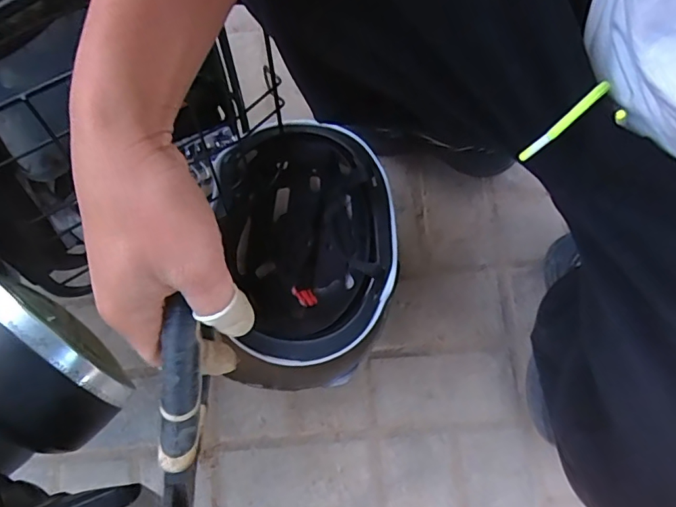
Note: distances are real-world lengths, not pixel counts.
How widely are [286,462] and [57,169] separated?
1.432ft

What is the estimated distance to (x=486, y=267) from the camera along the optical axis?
687 mm

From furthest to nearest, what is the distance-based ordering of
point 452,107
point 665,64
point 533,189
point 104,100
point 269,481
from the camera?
1. point 533,189
2. point 269,481
3. point 452,107
4. point 665,64
5. point 104,100

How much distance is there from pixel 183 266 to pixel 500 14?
309 mm

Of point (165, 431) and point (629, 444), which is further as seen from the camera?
point (629, 444)

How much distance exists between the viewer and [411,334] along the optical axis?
2.177 ft

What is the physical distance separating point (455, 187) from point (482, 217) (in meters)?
0.055

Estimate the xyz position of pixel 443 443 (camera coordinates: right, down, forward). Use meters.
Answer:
(0.131, 0.237, 0.628)

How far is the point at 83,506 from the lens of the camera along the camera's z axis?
272 mm

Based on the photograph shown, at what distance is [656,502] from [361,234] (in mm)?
385

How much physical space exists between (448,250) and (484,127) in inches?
9.64

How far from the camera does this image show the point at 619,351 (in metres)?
0.351

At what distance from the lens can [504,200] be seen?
710 mm

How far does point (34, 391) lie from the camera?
0.308m

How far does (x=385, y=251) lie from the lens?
1.786 ft

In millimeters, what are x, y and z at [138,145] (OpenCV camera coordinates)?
(-86, -46, 206)

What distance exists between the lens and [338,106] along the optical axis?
0.419 meters

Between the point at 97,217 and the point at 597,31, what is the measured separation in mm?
352

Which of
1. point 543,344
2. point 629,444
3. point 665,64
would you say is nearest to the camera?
point 665,64

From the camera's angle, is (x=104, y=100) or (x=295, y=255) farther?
(x=295, y=255)

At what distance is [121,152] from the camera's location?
0.201m

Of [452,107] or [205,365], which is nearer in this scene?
[205,365]

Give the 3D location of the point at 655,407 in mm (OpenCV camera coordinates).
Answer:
(192, 93, 316)
